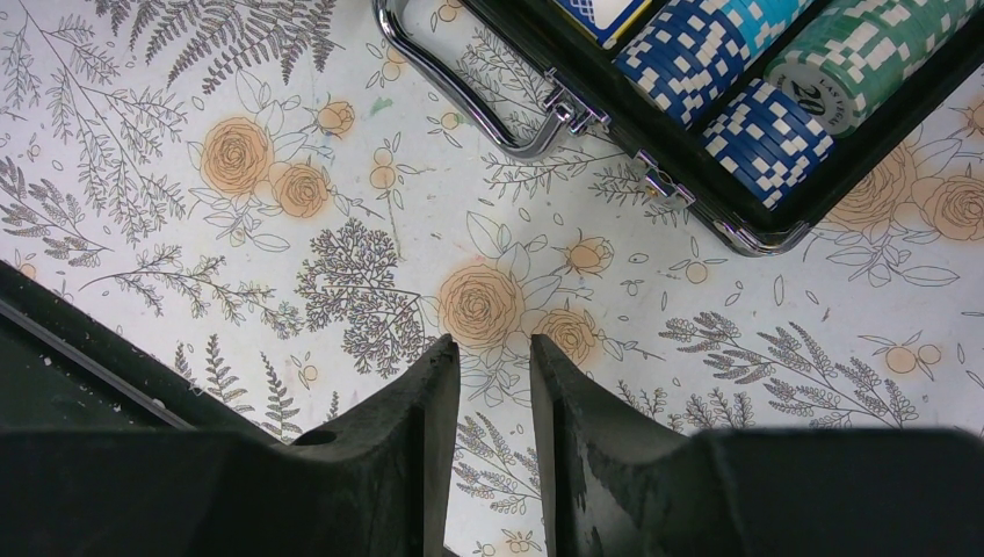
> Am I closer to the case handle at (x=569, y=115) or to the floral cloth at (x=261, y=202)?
The case handle
